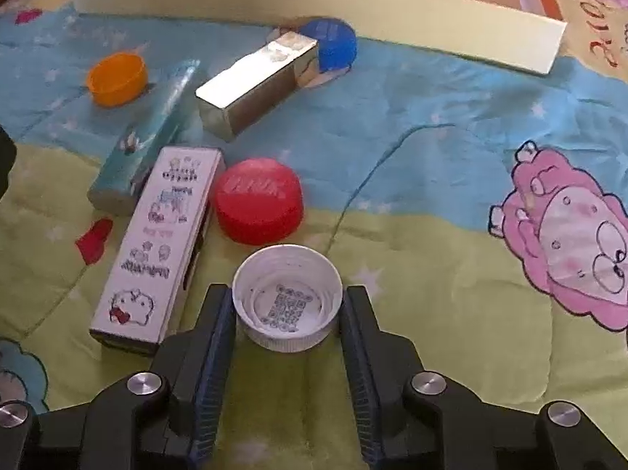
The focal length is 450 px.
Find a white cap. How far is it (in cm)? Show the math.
Position in the image: (289, 292)
Edge pixels: (287, 244), (287, 352)
Apparent span = 352 - 244 = 108 px
Real span: about 3.0 cm
Distance from the camera = focal length * real span / apparent span = 450 * 3.0 / 108 = 12.5 cm
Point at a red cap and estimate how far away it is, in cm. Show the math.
Position in the image: (256, 194)
Edge pixels: (216, 211), (301, 191)
Apparent span = sqrt((301 - 216)^2 + (211 - 191)^2) = 87 px
Real span: about 2.9 cm
Distance from the camera = focal length * real span / apparent span = 450 * 2.9 / 87 = 15.0 cm
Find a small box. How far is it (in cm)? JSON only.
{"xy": [139, 305], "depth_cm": 12.4}
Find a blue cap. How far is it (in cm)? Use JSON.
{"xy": [333, 33], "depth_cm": 20.7}
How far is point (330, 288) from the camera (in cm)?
12.0
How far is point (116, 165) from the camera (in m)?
0.16
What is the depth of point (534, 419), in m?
0.07
